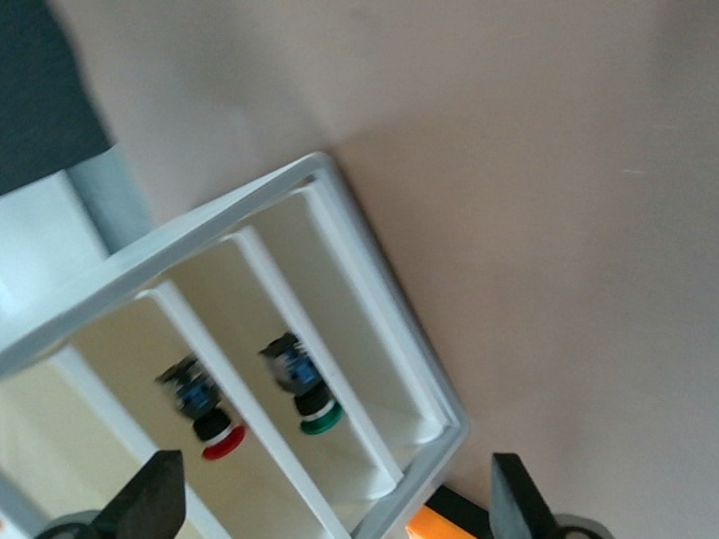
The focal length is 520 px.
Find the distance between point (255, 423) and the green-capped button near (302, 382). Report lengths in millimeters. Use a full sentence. Measured in 3D, the distance from point (255, 423) to the green-capped button near (302, 382) is 54 mm.
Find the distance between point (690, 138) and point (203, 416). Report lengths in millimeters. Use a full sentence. Measured in 3D, the distance from point (690, 138) to point (203, 416) is 360 mm.
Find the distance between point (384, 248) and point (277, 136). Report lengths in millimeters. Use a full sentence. Measured in 3D, the distance from point (384, 248) to point (277, 136) is 132 mm.
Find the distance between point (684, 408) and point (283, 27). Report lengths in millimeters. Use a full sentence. Measured in 3D, the distance from point (684, 408) to point (283, 27) is 351 mm.
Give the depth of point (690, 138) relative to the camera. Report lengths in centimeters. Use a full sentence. In camera coordinates, point (690, 138) has a depth of 21.9 cm.
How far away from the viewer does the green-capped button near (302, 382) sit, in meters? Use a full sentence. The range from the camera to the green-capped button near (302, 382) is 0.398 m.
